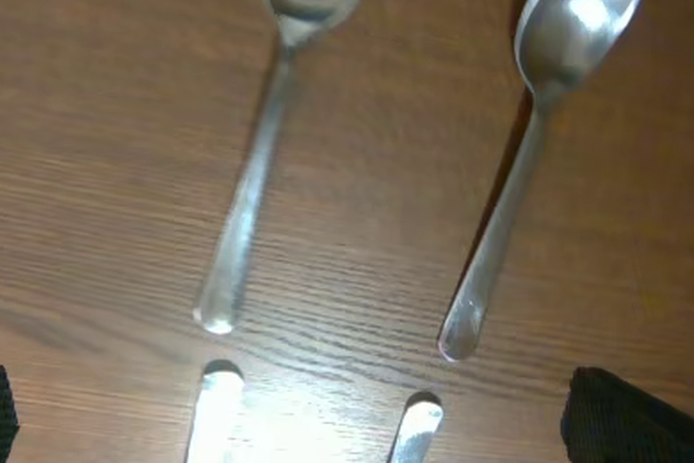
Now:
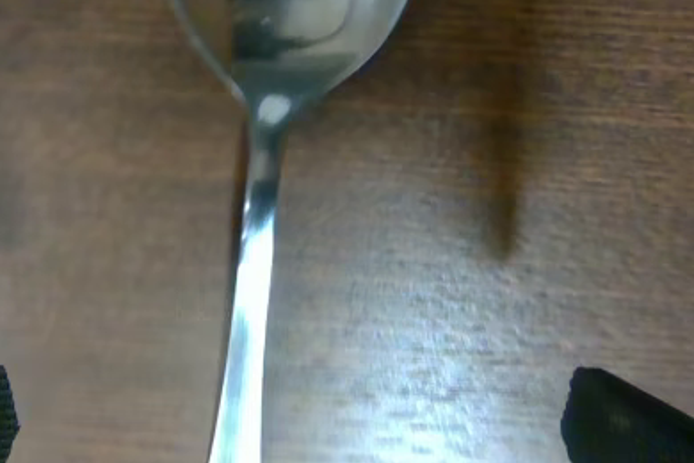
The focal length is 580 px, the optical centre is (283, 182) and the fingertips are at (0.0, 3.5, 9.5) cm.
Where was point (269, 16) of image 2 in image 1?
out of view
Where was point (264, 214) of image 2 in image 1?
[284, 96]
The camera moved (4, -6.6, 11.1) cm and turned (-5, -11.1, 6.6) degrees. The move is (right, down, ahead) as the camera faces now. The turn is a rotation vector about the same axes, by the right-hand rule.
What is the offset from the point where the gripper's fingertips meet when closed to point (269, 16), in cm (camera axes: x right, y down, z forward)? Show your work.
In image 1: out of view, so can't triangulate
Depth ≈ 9.6 cm
Right of the camera = (x - centre x) × depth / focal length = (269 - 283) × 9.6 / 580 = -0.2 cm
Down from the camera = (y - centre y) × depth / focal length = (16 - 182) × 9.6 / 580 = -2.7 cm
From the fingertips = (right, down, depth) - fingertips = (-0.2, -2.7, 9.6) - (0.0, 3.5, 9.5) = (-0.2, -6.2, 0.1) cm
Between the fingers? no
